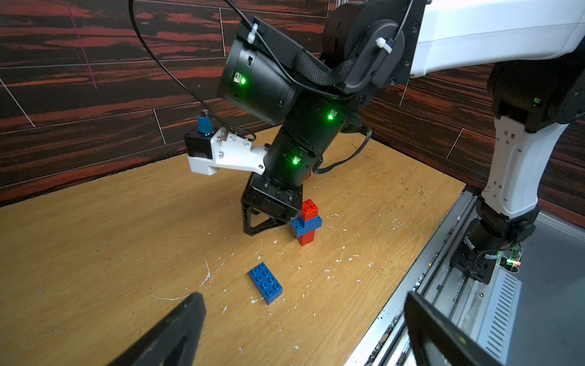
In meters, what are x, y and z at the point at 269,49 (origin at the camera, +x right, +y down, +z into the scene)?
(-0.024, -0.100, 0.163)

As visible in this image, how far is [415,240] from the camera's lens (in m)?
0.499

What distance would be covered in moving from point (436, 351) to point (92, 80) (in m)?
0.709

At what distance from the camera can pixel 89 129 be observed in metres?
0.502

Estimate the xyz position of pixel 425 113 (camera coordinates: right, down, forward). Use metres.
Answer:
(0.460, -0.245, 0.751)

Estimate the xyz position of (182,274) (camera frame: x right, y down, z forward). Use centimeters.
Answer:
(-22.1, 15.8, 38.5)

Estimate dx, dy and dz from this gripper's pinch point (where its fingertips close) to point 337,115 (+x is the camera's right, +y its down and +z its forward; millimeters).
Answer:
(35, -111, 96)

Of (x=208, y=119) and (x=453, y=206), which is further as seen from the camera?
(x=453, y=206)

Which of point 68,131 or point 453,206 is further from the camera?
point 453,206

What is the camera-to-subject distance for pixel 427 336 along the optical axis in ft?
0.253

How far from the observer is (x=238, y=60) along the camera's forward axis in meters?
0.158

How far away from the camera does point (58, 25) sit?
1.309ft

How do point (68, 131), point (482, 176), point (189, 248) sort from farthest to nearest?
point (482, 176) > point (68, 131) > point (189, 248)

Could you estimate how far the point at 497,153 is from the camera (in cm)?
33.9

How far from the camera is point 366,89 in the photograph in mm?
182

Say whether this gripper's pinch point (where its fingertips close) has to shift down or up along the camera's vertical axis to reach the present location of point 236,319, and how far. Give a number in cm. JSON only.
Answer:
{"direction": "down", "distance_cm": 15.9}

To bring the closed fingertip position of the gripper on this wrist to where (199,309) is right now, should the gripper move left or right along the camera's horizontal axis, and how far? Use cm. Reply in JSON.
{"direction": "left", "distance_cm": 4.5}

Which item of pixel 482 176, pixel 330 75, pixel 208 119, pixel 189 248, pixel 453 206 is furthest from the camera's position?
pixel 482 176

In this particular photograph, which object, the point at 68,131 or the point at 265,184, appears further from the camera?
the point at 68,131

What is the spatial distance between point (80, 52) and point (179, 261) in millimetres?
466

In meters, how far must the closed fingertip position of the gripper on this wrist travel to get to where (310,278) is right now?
0.331

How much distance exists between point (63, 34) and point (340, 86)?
59.4 centimetres

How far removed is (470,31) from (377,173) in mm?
533

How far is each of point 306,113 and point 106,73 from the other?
563 millimetres

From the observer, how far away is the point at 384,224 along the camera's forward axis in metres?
0.525

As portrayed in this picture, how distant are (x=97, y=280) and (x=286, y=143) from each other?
42.5 centimetres

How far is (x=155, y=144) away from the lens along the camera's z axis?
616mm
